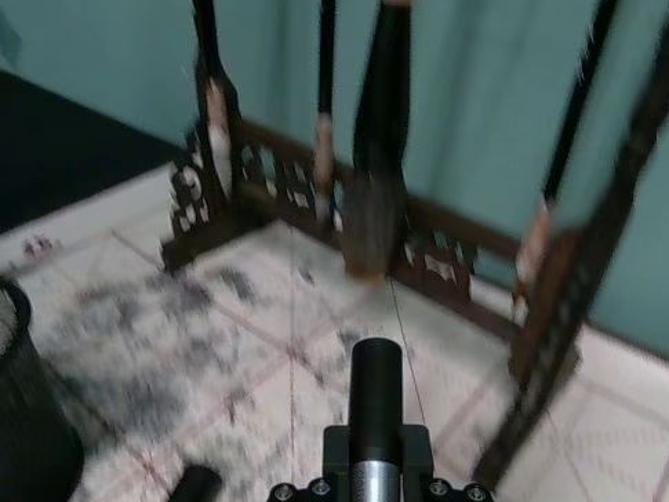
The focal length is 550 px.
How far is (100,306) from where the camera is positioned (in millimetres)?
313

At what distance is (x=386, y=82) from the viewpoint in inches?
9.21

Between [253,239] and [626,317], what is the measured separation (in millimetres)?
256

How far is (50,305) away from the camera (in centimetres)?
31.3

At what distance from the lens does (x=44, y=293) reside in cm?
32.1

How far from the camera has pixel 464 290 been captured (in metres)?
0.275

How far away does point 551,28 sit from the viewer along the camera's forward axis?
0.304 m

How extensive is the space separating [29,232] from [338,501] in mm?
314

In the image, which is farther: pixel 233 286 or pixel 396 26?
pixel 233 286

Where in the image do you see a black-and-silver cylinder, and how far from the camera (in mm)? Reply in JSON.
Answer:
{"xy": [375, 443], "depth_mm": 155}

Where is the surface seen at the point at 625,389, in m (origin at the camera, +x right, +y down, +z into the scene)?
(0.148, 0.070, 0.267)

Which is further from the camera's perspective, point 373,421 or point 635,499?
point 635,499

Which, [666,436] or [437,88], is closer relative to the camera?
[666,436]

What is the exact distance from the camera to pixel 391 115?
241mm

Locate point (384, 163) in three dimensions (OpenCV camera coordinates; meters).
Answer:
(0.023, -0.041, 0.255)

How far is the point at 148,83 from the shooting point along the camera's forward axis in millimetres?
549

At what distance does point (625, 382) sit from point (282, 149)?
0.229 meters

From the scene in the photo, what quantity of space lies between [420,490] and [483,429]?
0.118 meters
